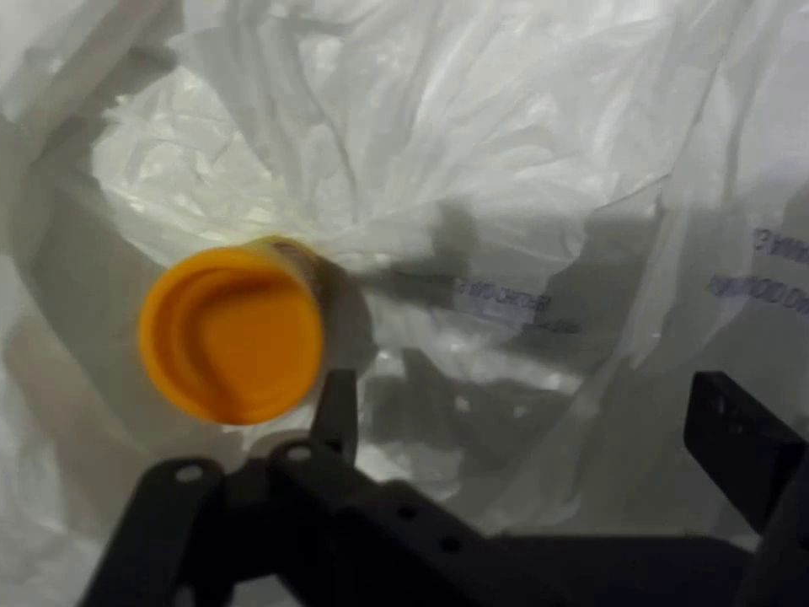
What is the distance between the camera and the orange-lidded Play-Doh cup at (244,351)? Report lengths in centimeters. 17.3 centimeters
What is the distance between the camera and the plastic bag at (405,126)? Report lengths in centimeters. 20.1 centimeters
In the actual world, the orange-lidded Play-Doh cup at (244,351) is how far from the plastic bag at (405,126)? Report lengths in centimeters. 8.9 centimeters
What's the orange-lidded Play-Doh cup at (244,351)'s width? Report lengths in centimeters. 5.1 centimeters
